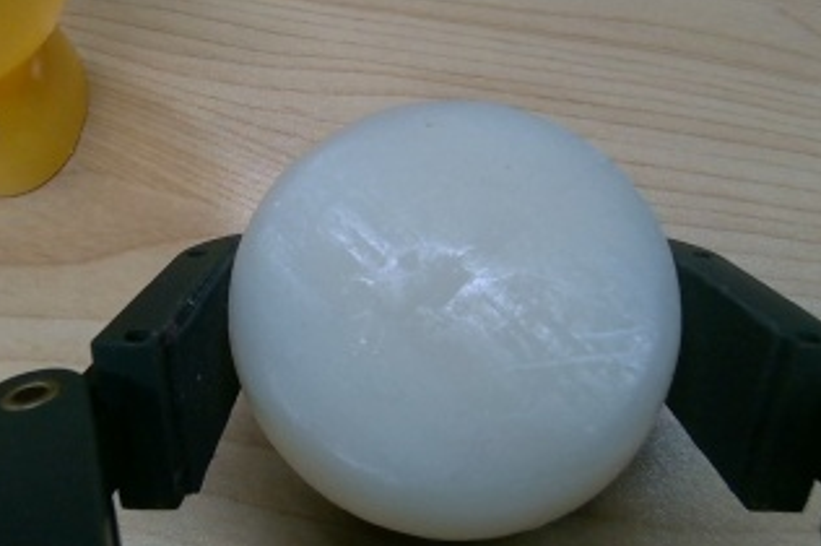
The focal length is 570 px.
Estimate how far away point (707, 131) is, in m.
0.131
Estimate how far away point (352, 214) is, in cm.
7.5
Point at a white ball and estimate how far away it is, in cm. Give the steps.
Position in the image: (453, 289)
Endpoints: (240, 248), (666, 390)
Apparent size = √((666 − 240)² + (390 − 248)²) = 449 px
Physical size ≈ 5.9 cm
Distance from the camera = focal length × physical size ÷ apparent size = 570 × 5.9 ÷ 449 = 7.5 cm
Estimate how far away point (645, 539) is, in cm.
9.6
